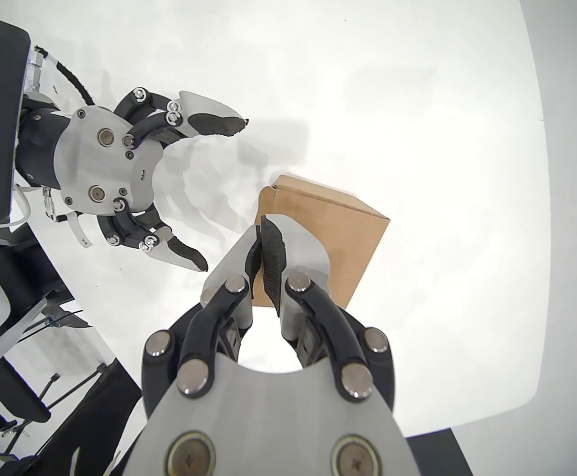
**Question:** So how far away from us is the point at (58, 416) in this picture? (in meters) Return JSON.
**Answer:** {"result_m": 1.411}

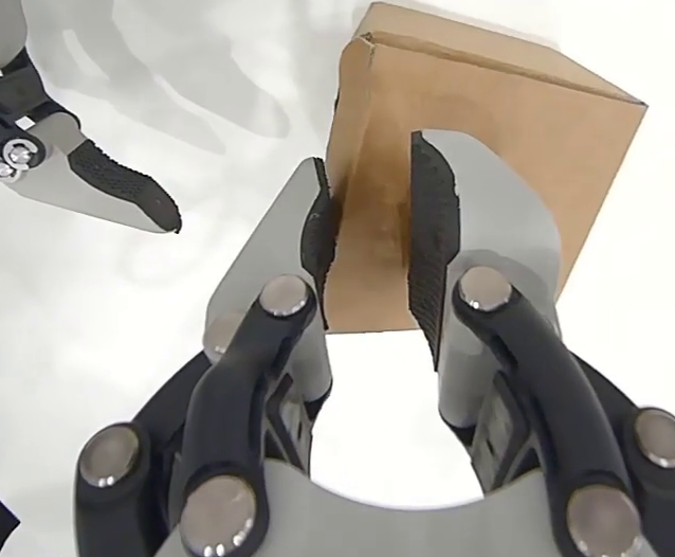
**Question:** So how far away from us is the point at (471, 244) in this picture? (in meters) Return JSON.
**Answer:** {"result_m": 0.080}

